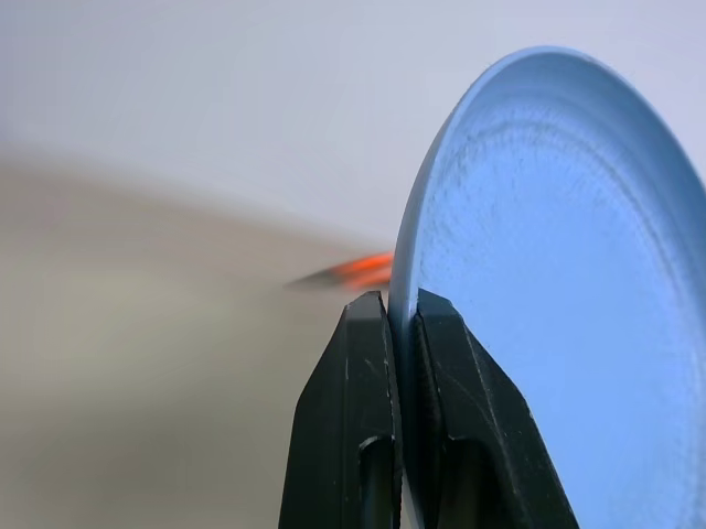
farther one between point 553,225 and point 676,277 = Point 676,277
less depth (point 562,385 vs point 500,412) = Point 500,412
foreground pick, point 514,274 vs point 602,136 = Point 514,274
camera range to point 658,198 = 19.2cm
